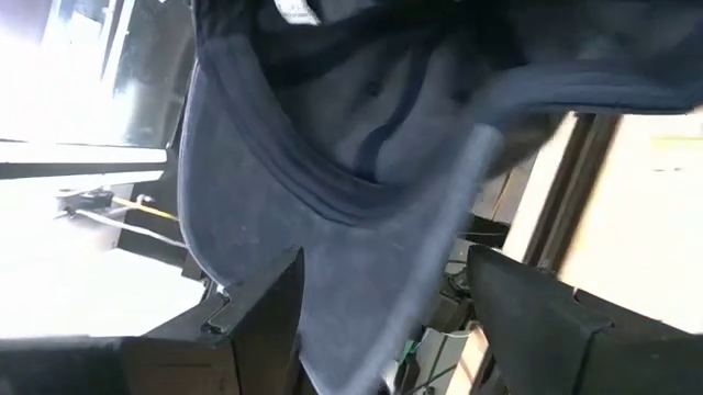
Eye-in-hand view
Is the camera closer to pixel <97, 202> than to pixel <283, 371>?
A: No
B: Yes
A
Check if pixel <127, 288> is closer to camera than pixel <37, 262>.
A: No
B: Yes
A
depth from camera for pixel <77, 207>
A: 6.01m
B: 2.73m
C: 4.05m
B
Is pixel <621, 171> less than 1.1m away from where the picture was taken?
A: Yes
B: No
A
Tell me the distance between the camera and pixel <524, 376>.
A: 0.08m
B: 0.05m
A
Can you measure pixel <621, 171> to pixel <97, 202>?
A: 7.22m
B: 15.08m
C: 31.48m
D: 3.46m
D
Estimate the distance that separates pixel <37, 262> and pixel <127, 288>.
A: 0.47m
B: 1.00m
C: 0.68m
D: 1.47m
C
